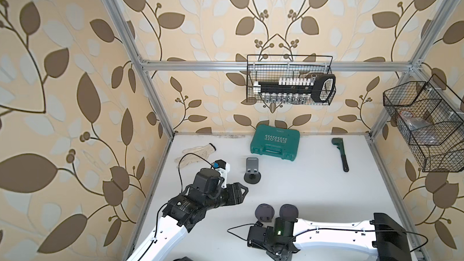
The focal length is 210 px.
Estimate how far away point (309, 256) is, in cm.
82.5
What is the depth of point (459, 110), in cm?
72.3
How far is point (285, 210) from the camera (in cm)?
92.6
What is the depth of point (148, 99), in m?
1.047
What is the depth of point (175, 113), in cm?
115.6
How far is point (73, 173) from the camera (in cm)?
62.8
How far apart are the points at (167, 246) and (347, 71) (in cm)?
98.3
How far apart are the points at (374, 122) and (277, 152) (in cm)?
58.1
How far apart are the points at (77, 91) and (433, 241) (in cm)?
135.9
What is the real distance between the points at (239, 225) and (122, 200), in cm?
51.4
